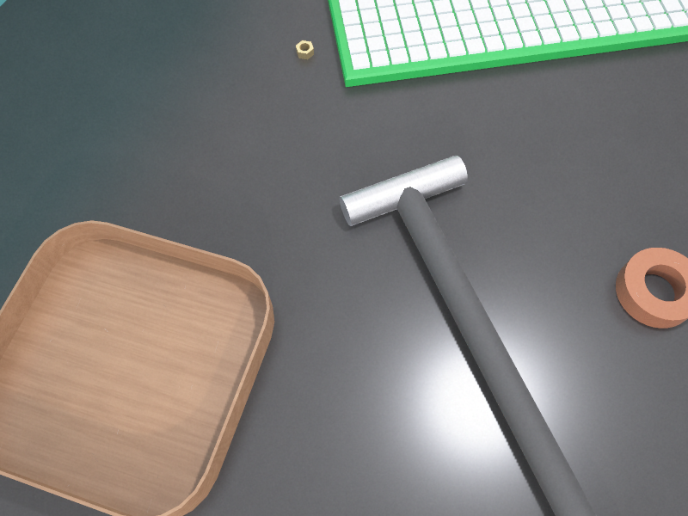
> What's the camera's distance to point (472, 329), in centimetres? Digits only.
46.4
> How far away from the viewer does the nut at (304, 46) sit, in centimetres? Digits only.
61.6
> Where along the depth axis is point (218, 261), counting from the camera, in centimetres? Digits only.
49.2
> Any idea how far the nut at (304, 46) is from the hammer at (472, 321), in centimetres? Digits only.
33.3
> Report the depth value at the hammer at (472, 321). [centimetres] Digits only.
46.5
